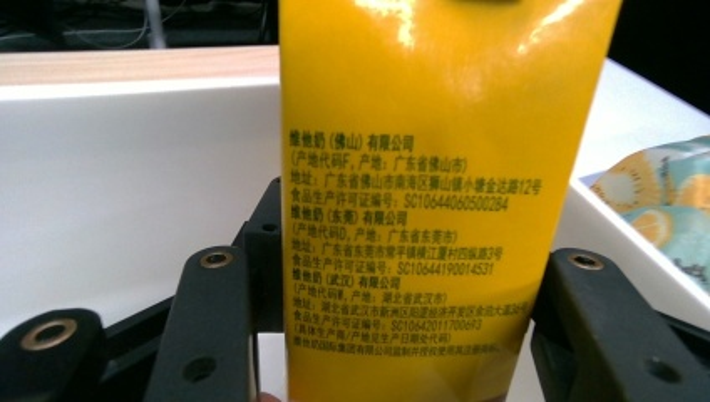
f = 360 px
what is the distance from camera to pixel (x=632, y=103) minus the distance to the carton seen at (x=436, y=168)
Approx. 31.4 cm.

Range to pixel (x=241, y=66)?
Approx. 27.3 cm.

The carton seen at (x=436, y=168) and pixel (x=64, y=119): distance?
Approx. 8.9 cm.

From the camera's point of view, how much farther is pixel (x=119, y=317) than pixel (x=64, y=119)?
Approx. 4.2 cm.

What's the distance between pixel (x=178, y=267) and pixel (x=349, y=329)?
Approx. 9.8 cm.

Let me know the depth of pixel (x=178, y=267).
Approx. 13.4 cm.

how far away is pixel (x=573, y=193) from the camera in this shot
Approx. 9.8 cm.

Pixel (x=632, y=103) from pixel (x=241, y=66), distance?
Approx. 37.6 cm.

